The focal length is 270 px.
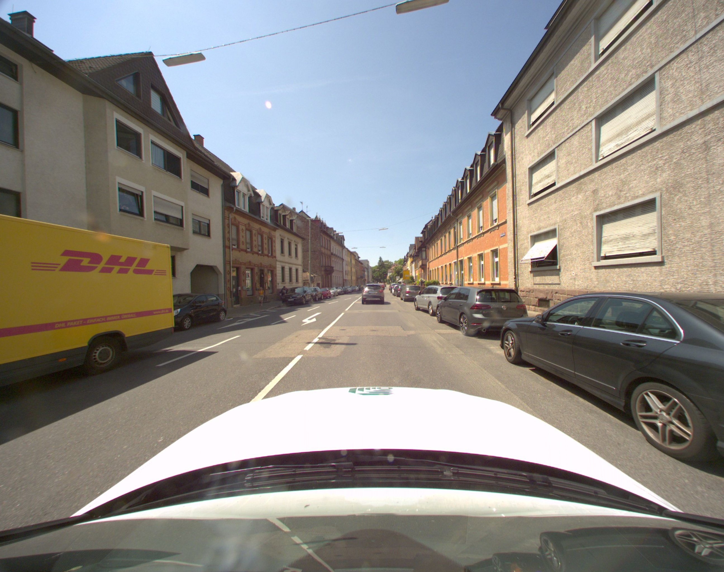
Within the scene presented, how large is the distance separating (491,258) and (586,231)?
25.4ft

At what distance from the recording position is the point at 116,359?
5.46m

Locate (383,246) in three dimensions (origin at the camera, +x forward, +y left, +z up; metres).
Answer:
(60.03, -3.54, 8.37)

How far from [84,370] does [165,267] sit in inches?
105

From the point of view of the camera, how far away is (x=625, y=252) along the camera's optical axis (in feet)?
25.2

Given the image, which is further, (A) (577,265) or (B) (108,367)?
(A) (577,265)

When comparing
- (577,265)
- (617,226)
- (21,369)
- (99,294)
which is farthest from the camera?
(577,265)

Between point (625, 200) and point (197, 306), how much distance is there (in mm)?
15203

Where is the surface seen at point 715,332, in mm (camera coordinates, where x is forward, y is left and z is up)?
(2202, -2833, -385)

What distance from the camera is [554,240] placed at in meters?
10.6

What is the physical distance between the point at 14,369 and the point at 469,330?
8810 mm

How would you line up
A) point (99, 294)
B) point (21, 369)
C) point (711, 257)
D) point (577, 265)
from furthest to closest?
1. point (577, 265)
2. point (711, 257)
3. point (99, 294)
4. point (21, 369)

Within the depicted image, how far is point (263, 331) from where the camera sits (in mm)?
9431

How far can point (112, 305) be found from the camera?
211 inches

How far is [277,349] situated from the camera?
6.40m

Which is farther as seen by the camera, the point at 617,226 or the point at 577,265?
the point at 577,265

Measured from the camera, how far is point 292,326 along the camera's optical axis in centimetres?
1036

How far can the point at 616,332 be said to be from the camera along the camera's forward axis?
2.98 meters

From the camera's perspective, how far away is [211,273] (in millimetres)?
20132

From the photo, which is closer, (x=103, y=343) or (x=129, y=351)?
(x=103, y=343)

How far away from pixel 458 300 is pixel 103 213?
14.6 metres

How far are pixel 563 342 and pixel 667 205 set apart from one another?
226 inches

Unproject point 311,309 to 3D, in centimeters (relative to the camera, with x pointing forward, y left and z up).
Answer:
(1757, 360, -160)
